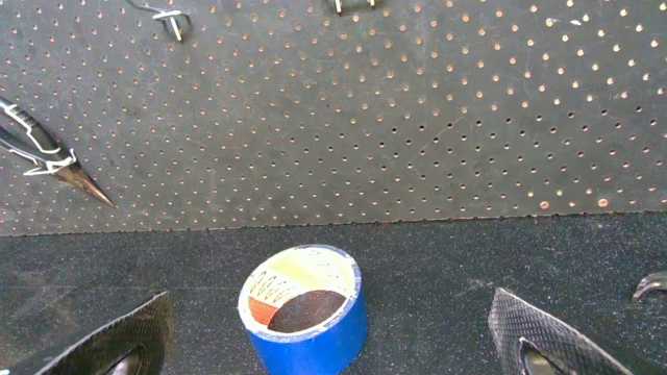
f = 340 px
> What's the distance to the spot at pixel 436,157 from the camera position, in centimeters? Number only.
33.3
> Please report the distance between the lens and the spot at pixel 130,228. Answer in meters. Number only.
0.441
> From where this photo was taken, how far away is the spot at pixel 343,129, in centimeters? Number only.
33.5
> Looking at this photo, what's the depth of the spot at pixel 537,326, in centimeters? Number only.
7.8
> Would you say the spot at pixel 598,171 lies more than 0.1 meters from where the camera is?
yes
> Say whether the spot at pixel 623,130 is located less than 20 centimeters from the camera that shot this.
no
